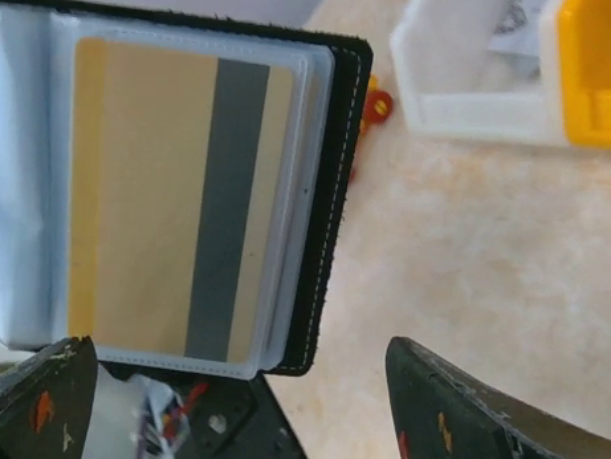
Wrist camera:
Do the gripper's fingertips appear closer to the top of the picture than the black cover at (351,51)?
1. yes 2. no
2
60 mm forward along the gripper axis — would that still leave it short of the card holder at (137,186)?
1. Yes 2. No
2
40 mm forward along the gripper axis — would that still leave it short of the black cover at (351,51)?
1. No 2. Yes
2
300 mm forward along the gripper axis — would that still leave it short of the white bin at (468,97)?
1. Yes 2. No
2
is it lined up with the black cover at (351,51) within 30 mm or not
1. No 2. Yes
1
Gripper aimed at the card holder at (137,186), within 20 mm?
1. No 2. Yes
1
